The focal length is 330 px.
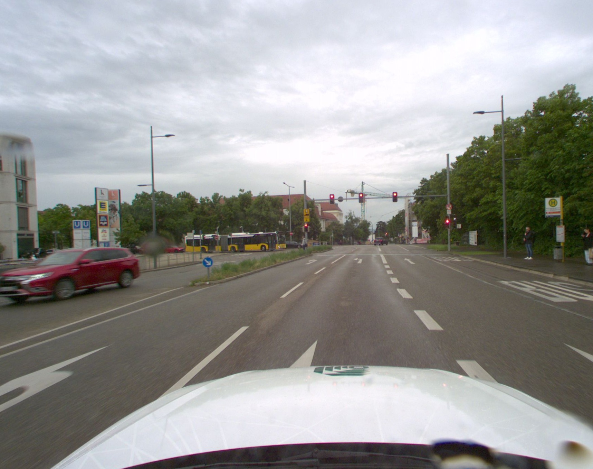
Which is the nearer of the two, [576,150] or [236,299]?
[236,299]

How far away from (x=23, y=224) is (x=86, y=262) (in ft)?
173

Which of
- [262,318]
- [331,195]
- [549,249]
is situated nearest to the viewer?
[262,318]

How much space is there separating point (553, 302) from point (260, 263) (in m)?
16.0

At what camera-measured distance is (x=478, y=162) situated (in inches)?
1302

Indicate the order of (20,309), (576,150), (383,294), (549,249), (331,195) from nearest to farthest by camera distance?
1. (383,294)
2. (20,309)
3. (576,150)
4. (549,249)
5. (331,195)

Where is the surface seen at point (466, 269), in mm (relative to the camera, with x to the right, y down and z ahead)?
(8049, 1659, 14900)

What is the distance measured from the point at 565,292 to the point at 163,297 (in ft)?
38.1

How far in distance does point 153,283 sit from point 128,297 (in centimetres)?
469

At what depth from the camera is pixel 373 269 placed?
15848 millimetres

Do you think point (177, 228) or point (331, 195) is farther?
point (177, 228)

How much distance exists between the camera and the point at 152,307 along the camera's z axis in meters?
8.76

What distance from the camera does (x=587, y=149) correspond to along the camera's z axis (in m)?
17.3

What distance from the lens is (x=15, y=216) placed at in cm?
5204

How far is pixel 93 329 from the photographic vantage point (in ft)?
22.7

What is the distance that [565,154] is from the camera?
59.9 feet

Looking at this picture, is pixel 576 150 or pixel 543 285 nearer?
pixel 543 285

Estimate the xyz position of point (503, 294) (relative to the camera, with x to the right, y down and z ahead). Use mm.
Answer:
(5624, 1607, 8432)

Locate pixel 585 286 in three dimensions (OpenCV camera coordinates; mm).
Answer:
(9197, 1637, 9590)

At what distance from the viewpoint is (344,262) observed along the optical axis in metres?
20.7

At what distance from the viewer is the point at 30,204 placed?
184 feet

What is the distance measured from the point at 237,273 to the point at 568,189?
1977 cm

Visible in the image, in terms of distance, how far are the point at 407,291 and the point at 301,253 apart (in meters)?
20.4
